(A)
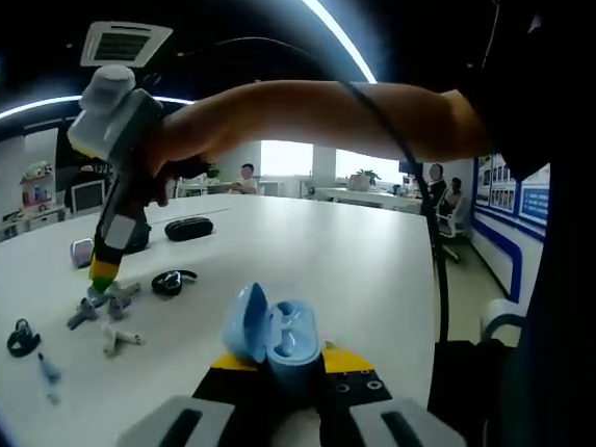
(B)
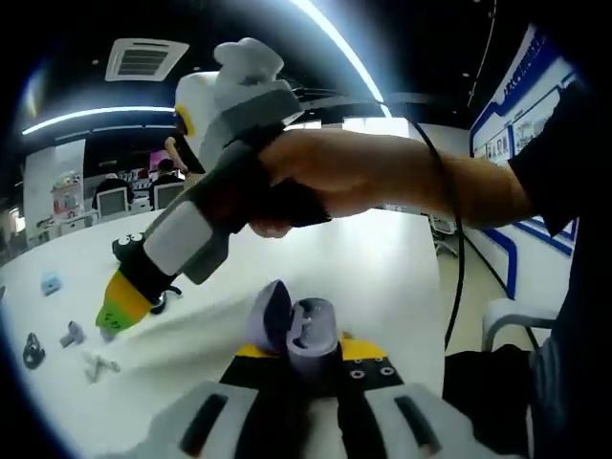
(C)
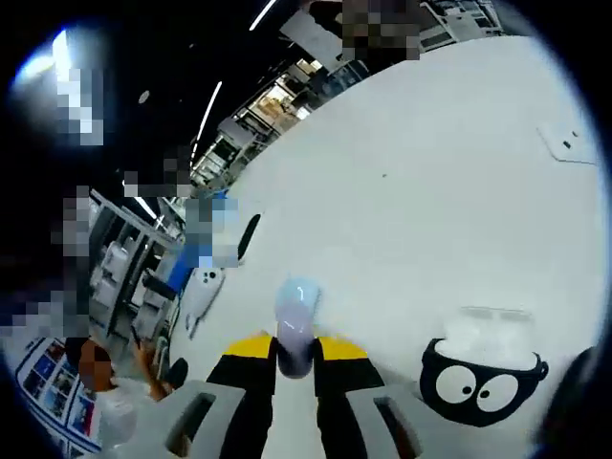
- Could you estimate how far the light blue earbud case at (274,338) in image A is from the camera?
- 87 mm
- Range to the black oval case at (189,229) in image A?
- 344 mm
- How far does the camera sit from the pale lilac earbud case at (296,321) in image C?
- 109 mm
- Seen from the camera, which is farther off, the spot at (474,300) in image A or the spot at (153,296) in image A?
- the spot at (474,300) in image A
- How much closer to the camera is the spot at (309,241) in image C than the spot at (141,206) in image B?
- 1833 mm
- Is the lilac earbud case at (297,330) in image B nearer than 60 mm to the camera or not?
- no
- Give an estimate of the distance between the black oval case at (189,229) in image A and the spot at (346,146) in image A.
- 287 mm
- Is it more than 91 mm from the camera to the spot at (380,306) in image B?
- yes
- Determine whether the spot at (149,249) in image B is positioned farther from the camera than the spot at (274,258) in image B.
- no
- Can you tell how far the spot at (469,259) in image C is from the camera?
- 103 mm
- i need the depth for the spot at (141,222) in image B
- 519 mm
